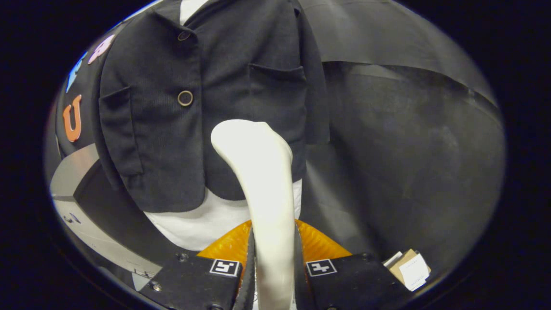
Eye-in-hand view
How far is the dark jacket @ 206,93 from me, looking through this camera?
Answer: The dark jacket @ 206,93 appears at a camera distance of 7.0in.
Now find how far the spot at 235,188 is from the dark jacket @ 206,93.
Answer: The real-world distance between the dark jacket @ 206,93 and the spot at 235,188 is approximately 6.6in.
Checking: how far is the spot at 352,192 from my camera right now?
Answer: Measured from the camera, the spot at 352,192 is 21.6in away.
Going by depth from the camera, is the spot at 166,133 the nearer one relative to the spot at 187,179?
Answer: Yes.
Can you tell how far the spot at 235,188 is from the camera?
Answer: Along the camera's viewing axis, the spot at 235,188 is 9.4in out.
distance from camera to the spot at 223,50?
Answer: Looking through the camera, the spot at 223,50 is about 6.3in away.
Give the depth of the spot at 176,152 relative to the camera.
Answer: Looking through the camera, the spot at 176,152 is about 7.4in away.
